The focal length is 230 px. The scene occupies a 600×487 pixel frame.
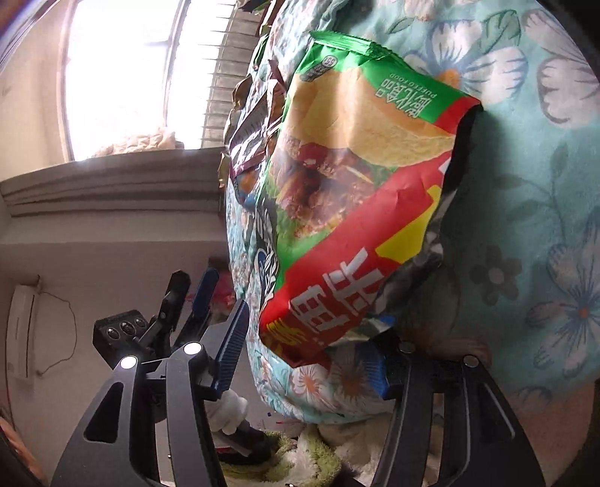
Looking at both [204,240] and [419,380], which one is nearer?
[419,380]

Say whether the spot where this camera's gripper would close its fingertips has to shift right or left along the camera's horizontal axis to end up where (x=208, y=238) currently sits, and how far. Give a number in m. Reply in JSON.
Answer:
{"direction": "left", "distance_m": 0.562}

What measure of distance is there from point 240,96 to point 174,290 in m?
0.382

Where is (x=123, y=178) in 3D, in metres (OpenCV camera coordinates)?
(-1.142, -0.455, 1.154)

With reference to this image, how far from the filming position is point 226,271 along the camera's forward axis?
1.507m

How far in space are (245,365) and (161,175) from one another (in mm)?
1438

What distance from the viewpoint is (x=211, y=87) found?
1709mm

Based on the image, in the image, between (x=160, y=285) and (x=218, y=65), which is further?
(x=218, y=65)

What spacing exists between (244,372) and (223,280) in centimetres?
68.3

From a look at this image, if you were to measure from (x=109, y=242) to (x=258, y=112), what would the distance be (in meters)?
1.379

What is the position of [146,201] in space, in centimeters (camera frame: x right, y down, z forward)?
(-101.3, -30.8, 129.4)

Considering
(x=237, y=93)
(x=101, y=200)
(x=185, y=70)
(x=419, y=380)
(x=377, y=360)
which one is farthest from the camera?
(x=185, y=70)

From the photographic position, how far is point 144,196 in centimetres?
127.4

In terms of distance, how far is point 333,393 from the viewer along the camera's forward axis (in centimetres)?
13.3

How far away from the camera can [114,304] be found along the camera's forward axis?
124.3 centimetres

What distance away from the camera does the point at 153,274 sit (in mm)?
1305

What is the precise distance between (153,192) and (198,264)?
22.99 inches

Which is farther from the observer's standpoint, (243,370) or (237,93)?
(243,370)

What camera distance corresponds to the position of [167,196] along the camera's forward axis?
53.31 inches

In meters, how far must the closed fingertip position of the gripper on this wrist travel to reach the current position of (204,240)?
1.362

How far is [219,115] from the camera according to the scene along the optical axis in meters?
1.992

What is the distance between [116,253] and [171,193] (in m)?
0.550

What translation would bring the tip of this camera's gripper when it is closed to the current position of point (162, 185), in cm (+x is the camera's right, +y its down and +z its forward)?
(-90.4, -45.3, 118.4)

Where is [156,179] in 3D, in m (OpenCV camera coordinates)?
(-0.937, -0.451, 1.280)

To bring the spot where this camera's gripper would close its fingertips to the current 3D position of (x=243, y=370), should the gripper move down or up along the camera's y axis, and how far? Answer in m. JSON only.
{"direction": "down", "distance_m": 0.840}

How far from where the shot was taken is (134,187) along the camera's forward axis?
47.84 inches

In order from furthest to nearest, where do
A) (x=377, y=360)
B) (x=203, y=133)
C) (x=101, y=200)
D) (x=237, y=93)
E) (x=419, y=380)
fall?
(x=203, y=133) → (x=101, y=200) → (x=237, y=93) → (x=377, y=360) → (x=419, y=380)
